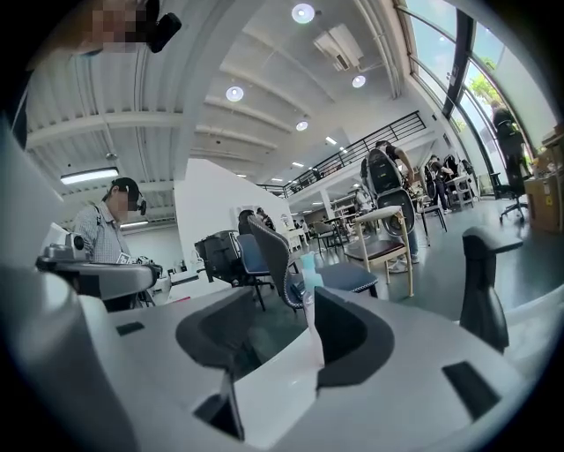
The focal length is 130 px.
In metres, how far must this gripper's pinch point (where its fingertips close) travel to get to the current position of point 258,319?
1.29

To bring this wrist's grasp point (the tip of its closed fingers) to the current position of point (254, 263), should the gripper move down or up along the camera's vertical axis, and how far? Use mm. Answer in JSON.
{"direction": "down", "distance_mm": 344}

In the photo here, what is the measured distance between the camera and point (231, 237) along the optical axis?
247.0 cm

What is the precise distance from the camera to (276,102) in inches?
172.45

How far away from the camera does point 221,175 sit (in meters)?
3.74

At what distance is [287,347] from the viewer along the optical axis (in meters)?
0.21

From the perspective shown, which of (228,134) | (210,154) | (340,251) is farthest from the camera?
(210,154)

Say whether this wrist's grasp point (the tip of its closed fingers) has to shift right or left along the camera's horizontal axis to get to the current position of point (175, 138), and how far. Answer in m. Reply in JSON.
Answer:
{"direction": "left", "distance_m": 1.637}

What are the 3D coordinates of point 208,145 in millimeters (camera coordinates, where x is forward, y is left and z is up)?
(5369, 3460, 3772)

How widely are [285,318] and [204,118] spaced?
6730 mm

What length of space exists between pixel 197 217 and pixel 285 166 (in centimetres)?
567.6

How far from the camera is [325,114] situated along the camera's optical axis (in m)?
5.01

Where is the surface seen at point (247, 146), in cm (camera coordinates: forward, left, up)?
(635.0, 178.1, 412.4)

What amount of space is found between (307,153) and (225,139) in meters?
4.39

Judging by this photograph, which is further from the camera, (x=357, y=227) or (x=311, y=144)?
(x=311, y=144)

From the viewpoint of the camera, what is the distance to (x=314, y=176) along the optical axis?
21.016 ft

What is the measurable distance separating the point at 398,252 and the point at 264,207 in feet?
14.07

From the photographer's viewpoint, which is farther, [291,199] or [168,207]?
[291,199]

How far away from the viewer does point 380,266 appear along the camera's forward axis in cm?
135.8

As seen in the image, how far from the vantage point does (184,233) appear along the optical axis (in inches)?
93.81

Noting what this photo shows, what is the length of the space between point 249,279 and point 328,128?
22.211 feet

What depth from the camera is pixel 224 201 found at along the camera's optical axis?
11.565ft

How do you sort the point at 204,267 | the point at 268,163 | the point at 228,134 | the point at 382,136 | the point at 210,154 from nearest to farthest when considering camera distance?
the point at 204,267
the point at 382,136
the point at 228,134
the point at 210,154
the point at 268,163

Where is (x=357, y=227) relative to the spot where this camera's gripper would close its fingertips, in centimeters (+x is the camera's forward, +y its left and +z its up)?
(63.1, -46.5, 3.5)

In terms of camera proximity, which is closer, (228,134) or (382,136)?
(382,136)

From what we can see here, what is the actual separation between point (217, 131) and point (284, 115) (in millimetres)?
3092

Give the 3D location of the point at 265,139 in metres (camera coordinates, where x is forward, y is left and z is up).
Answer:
(6.477, 0.822, 4.546)
